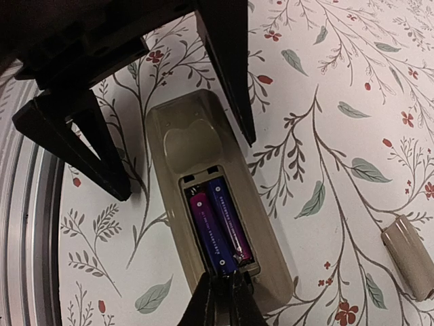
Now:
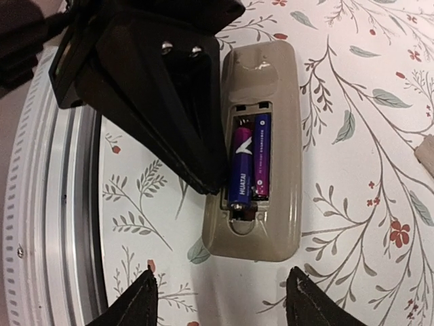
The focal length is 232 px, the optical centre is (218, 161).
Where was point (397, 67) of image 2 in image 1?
[386, 133]
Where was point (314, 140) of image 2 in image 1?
[277, 212]
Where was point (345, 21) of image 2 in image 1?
[340, 69]
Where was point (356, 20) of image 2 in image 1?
[352, 69]
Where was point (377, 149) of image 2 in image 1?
[342, 227]
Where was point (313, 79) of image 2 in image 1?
[290, 139]
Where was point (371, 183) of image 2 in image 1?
[327, 264]
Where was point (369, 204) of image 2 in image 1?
[320, 284]
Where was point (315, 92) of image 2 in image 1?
[289, 156]
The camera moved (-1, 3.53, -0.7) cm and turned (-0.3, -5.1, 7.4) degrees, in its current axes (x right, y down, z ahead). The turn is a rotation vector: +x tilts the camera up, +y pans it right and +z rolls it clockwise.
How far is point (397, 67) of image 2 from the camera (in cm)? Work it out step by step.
Match in image 1: (386, 133)
Lens distortion: too large to triangulate
Depth ~ 13.1 cm
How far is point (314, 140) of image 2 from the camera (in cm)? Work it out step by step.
Match in image 1: (277, 212)
Lens distortion: too large to triangulate
Depth ~ 13.0 cm
